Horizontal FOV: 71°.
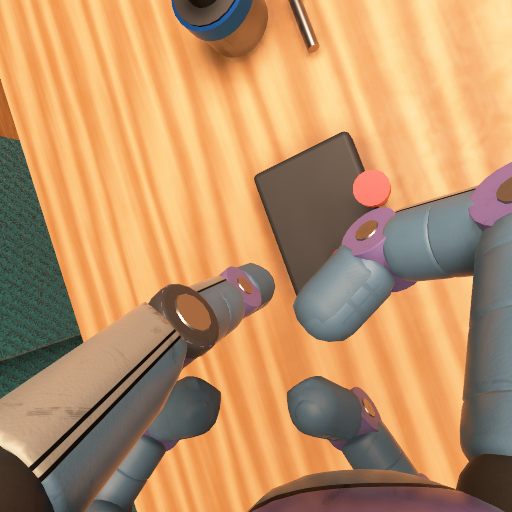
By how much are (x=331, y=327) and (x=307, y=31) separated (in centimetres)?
45.0

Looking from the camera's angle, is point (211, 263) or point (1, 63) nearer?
point (211, 263)

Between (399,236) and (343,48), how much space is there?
43.0 cm

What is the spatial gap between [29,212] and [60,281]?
0.577 ft

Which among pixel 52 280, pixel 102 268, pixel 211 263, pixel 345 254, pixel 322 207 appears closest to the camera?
pixel 345 254

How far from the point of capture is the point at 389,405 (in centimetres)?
45.0

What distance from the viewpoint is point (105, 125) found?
59.5 centimetres

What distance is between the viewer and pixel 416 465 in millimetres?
442

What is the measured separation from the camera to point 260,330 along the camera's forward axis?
1.679ft

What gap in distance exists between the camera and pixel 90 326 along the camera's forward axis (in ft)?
2.107

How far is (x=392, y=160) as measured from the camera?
428 millimetres

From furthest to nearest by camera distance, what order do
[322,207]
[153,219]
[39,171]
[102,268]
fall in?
[39,171], [102,268], [153,219], [322,207]

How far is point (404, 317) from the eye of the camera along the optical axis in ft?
1.428

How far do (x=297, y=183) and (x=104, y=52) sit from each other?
416 millimetres

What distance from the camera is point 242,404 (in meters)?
0.532

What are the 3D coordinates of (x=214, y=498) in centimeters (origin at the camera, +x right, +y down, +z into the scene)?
(-6.6, 38.6, 56.4)

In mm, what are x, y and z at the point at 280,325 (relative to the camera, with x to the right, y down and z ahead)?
(34, 98, 499)

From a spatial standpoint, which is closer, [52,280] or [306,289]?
[306,289]

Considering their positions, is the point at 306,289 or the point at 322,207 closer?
the point at 306,289

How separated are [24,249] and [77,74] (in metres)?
0.405

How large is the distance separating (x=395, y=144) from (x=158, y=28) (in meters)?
0.398

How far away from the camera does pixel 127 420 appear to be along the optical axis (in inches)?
2.59

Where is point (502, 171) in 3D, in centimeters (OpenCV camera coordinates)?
(5.8, -2.0, 8.3)
